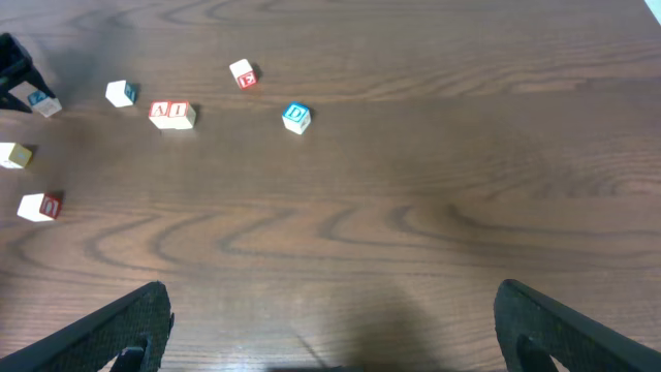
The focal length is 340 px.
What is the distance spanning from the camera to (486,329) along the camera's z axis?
382 millimetres

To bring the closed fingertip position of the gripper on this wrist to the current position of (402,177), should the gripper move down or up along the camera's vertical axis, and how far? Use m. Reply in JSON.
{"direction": "up", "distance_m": 0.045}

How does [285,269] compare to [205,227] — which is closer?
[285,269]

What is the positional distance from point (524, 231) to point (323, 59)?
0.41 metres

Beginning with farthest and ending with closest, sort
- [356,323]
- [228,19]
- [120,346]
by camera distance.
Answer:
[228,19] → [356,323] → [120,346]

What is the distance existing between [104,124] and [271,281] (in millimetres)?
394

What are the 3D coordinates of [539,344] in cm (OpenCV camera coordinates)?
(4.7, 3.6, 7.4)

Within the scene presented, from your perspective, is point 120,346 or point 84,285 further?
point 84,285

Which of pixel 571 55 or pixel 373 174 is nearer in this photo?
pixel 373 174

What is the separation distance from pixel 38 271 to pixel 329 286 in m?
0.40

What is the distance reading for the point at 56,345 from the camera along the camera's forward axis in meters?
0.06

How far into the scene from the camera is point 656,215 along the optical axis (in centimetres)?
41.8

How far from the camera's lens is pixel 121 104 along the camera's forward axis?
56.2cm

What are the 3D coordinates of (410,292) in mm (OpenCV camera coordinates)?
(101, 131, 405)

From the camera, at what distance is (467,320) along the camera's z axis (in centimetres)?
38.7

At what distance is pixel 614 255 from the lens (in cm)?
40.3

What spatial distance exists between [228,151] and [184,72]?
0.19 meters

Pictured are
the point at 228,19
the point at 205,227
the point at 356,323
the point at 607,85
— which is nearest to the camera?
the point at 356,323

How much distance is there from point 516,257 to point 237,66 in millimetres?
492

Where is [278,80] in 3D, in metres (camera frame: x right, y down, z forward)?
(-0.083, -0.176, 0.564)

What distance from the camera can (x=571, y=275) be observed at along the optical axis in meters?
0.40

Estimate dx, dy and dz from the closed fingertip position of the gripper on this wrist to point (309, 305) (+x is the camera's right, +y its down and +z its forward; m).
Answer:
(-0.022, 0.113, 0.314)

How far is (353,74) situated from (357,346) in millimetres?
406

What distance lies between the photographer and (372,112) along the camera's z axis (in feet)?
1.71

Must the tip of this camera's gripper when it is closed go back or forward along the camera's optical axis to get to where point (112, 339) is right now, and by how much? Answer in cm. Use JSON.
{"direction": "back", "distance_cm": 2.0}

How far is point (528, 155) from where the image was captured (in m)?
0.47

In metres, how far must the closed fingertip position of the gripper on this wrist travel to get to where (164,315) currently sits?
0.05
